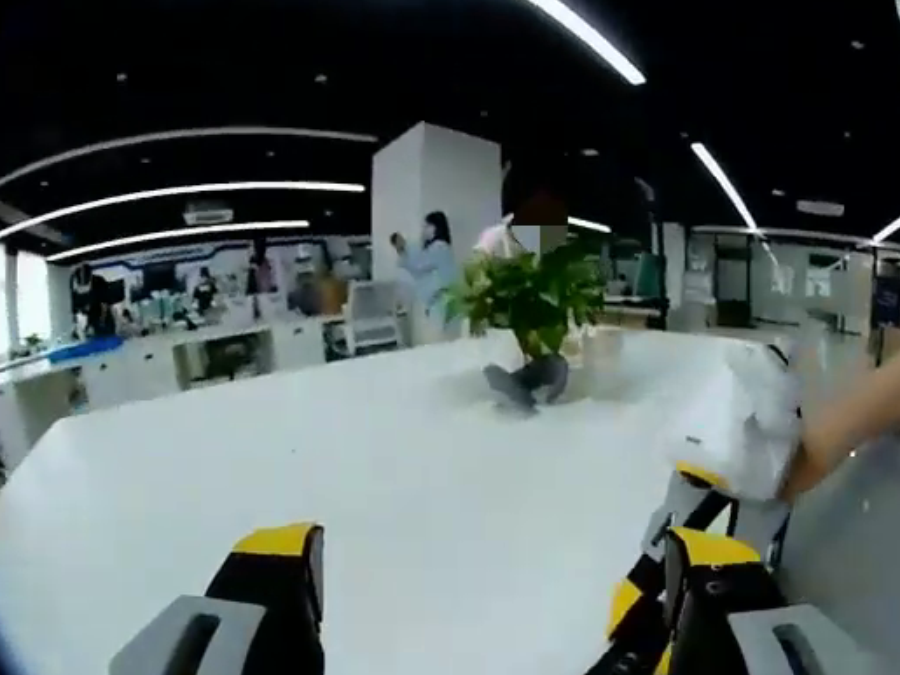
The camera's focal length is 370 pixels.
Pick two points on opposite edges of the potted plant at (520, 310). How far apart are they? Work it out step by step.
Physical size ≈ 25.0 cm
Edge pixels: (462, 281), (567, 333)
Apparent size = √((567 - 462)² + (333 - 281)²) = 117 px
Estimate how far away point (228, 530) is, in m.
0.285
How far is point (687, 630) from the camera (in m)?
0.061
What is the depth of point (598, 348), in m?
0.704
